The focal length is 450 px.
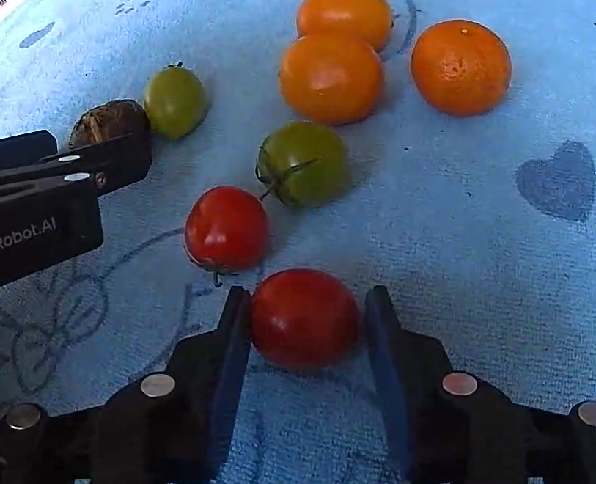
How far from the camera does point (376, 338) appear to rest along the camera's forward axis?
0.344 ft

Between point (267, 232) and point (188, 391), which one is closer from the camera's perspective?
point (188, 391)

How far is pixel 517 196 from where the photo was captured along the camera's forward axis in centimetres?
14.1

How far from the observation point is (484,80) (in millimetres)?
144

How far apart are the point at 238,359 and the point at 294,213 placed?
6.7 centimetres

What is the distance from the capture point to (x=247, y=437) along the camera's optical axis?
12.0 centimetres

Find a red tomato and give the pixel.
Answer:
(306, 326)

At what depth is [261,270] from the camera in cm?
14.8

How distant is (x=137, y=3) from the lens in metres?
0.283

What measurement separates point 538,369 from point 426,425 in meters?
0.057

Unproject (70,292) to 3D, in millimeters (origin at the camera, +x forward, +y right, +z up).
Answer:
(160, -89, -22)

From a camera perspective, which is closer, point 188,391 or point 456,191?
point 188,391

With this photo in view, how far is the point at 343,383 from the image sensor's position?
0.123 m

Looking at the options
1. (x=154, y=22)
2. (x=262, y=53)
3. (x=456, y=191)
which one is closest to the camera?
(x=456, y=191)

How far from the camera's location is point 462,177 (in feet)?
0.493

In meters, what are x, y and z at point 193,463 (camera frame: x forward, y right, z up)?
(0.069, -0.018, -0.038)

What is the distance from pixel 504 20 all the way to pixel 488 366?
172 mm

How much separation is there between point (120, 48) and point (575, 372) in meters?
0.284
